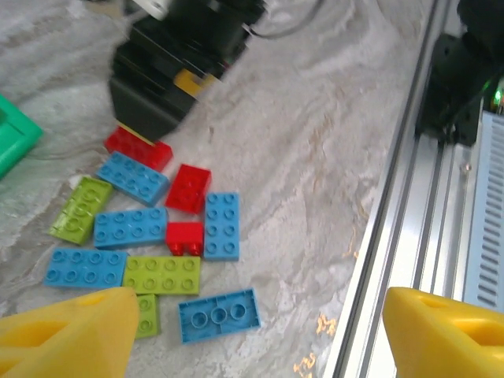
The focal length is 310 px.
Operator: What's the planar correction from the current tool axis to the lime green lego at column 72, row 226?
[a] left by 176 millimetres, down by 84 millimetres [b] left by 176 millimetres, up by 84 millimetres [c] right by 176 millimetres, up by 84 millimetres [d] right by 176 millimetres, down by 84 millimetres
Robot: a
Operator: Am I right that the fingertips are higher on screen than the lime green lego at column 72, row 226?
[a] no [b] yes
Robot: a
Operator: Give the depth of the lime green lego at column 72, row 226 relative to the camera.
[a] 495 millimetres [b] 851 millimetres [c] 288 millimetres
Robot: c
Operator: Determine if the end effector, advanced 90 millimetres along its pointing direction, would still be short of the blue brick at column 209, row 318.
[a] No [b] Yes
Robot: b
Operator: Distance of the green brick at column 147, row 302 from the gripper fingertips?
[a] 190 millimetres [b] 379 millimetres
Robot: a
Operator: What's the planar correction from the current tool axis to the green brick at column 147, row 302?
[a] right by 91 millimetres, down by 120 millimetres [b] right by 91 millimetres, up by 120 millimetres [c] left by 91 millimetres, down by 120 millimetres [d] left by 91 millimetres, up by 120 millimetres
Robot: c
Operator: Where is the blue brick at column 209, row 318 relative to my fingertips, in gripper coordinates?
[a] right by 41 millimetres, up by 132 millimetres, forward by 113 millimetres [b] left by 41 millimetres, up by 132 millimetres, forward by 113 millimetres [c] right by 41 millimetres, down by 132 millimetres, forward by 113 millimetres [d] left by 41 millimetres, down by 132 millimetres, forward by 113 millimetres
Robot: d
